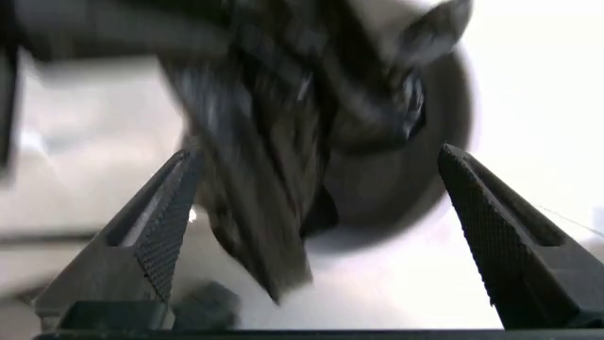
### how far away is the point at x=581, y=181 from the camera in this shot
39.8cm

### Work out how far the point at x=511, y=15 is from the camera's viewpoint.
43.4cm

### So how far is the point at x=497, y=112 from the point at x=585, y=188?
14.5cm

### Would you say the point at x=163, y=150 or the point at x=497, y=112 is farther from the camera?
The point at x=163, y=150

### Calculate the distance from the point at x=163, y=150 to the point at x=556, y=96.
60.2cm

